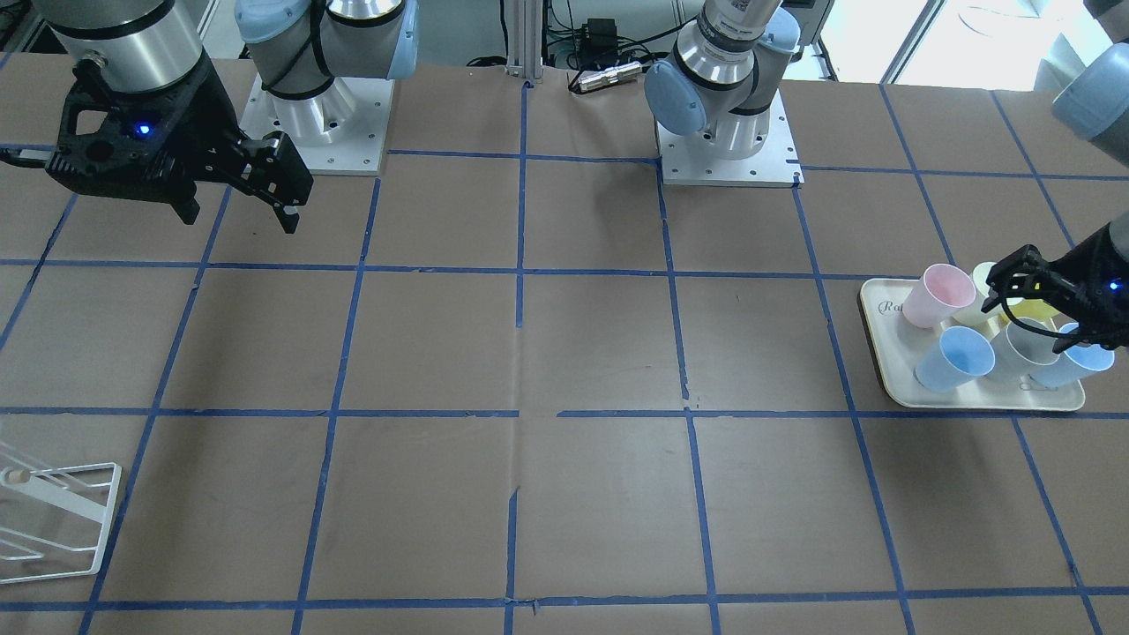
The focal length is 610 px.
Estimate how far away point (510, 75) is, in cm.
117.5
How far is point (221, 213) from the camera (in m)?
0.997
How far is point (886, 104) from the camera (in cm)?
121.4
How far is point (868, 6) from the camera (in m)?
2.660
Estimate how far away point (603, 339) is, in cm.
91.2
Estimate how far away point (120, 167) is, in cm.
38.4
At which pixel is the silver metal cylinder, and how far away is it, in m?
(588, 82), 1.167 m
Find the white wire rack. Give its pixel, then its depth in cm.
(89, 491), 76.8 cm
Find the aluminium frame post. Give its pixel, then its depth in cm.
(524, 59), 115.8 cm
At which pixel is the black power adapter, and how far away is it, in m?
(599, 34), 2.268 m
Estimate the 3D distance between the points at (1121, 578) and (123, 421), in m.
1.313
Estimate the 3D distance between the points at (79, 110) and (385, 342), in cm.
53.2
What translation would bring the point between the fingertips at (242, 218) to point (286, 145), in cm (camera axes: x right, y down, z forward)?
7.4, -4.6, -7.4
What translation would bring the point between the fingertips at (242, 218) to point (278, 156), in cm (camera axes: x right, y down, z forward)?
7.3, -3.3, -8.6
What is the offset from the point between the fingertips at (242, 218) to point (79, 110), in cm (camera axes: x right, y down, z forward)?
-1.7, -4.2, -16.5
